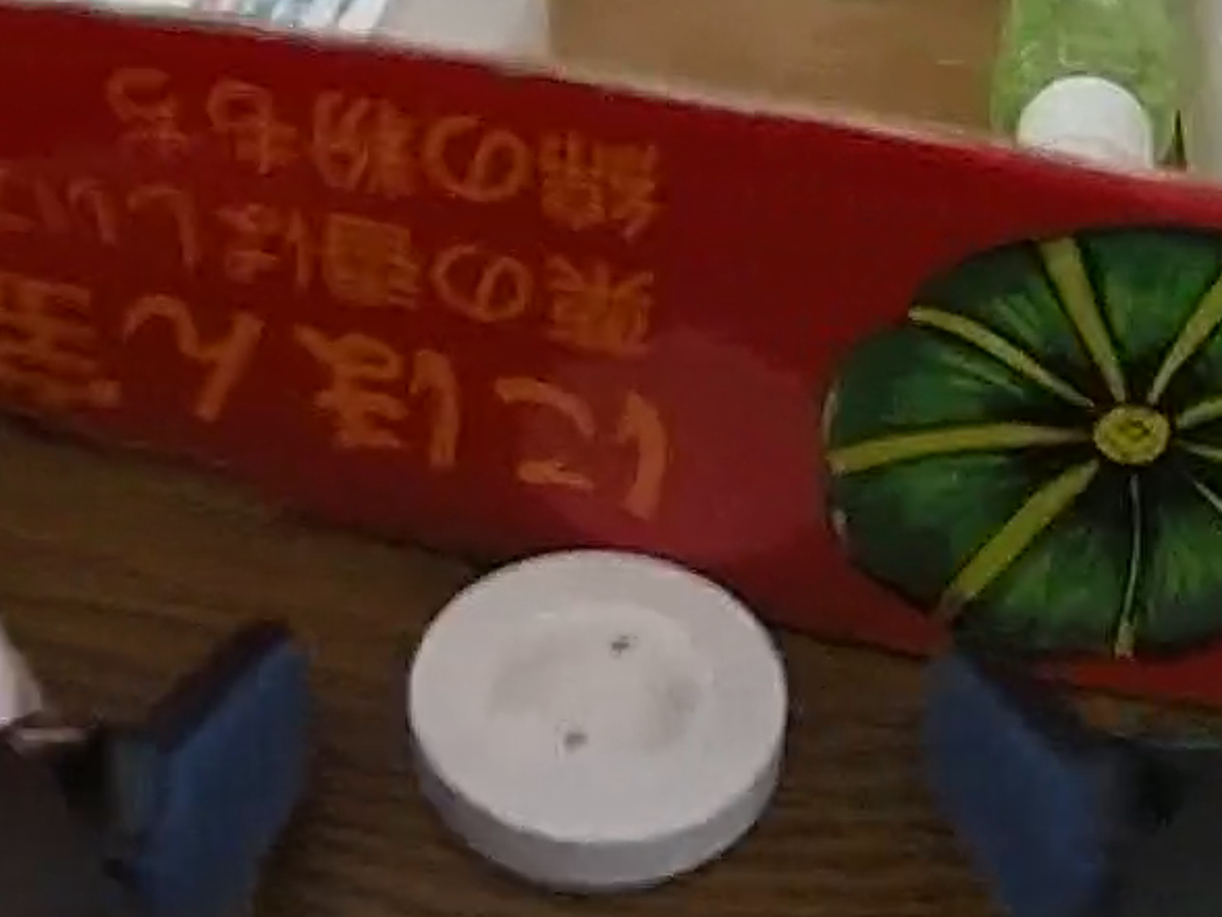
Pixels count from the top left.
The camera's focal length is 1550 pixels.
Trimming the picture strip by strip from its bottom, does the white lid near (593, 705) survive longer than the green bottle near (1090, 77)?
no

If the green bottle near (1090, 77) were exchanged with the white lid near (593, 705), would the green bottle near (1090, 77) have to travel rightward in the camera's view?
no

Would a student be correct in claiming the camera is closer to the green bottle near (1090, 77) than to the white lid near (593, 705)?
no

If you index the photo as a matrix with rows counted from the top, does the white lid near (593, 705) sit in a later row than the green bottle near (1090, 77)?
yes

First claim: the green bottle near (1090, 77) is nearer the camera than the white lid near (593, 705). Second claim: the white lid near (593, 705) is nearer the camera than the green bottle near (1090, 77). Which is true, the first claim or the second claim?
the second claim

